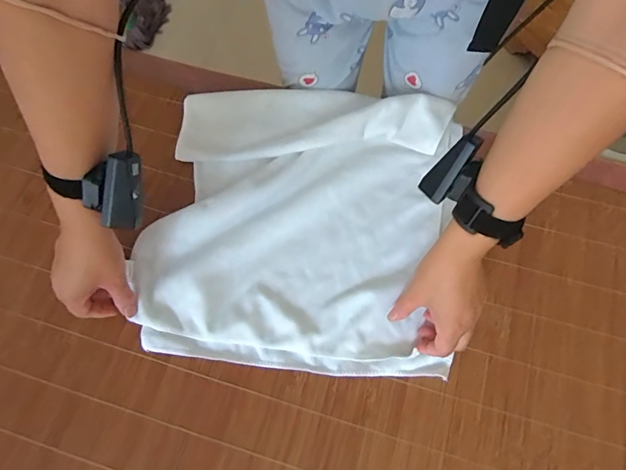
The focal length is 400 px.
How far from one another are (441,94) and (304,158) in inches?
8.82

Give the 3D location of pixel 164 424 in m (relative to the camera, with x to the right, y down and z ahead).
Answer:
(-0.170, 0.217, 0.462)

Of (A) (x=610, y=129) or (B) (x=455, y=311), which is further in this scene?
(B) (x=455, y=311)

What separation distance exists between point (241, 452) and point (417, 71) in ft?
1.817

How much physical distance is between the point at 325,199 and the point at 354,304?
15.3 cm

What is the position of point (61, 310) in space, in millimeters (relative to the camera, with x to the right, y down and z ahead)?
(-317, 95, 507)

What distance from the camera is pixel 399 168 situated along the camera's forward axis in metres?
0.587

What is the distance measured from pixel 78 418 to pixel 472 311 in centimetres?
45.8

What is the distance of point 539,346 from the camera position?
0.505 meters

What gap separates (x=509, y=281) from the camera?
1.744 feet

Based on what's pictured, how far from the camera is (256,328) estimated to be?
0.499 metres

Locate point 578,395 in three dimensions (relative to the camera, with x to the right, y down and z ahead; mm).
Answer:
(319, 194, 491)

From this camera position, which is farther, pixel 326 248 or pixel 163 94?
pixel 163 94

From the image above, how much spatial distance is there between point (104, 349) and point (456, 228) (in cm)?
43.5

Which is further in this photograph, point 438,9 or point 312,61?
point 312,61

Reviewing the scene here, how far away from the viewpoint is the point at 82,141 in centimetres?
34.2

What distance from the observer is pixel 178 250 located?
20.55 inches

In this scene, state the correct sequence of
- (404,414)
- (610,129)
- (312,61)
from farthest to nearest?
(312,61) > (404,414) > (610,129)

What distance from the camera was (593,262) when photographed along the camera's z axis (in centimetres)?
55.4

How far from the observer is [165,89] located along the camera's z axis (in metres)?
0.635

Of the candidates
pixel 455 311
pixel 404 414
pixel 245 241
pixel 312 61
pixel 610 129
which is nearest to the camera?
pixel 610 129

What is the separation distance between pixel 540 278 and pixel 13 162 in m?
0.753

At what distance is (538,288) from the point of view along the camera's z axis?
534mm
